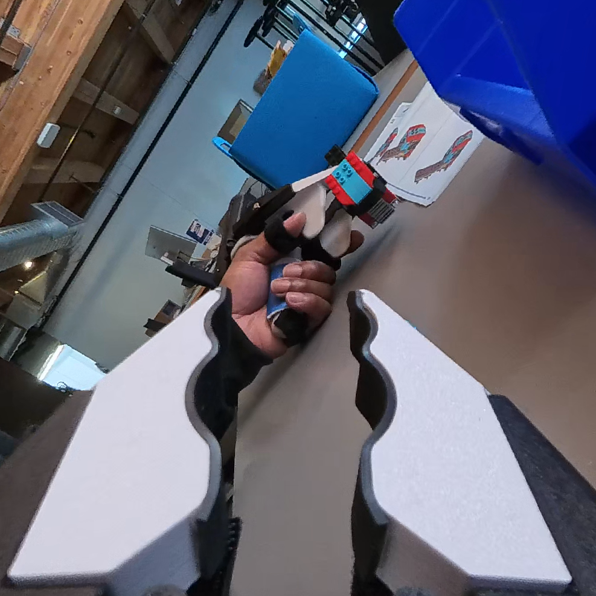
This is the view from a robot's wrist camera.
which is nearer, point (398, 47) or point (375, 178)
point (375, 178)
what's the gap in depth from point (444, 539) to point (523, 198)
approx. 19.9 cm
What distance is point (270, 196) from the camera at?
approx. 45.5 cm
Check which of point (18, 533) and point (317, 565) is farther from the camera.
point (317, 565)
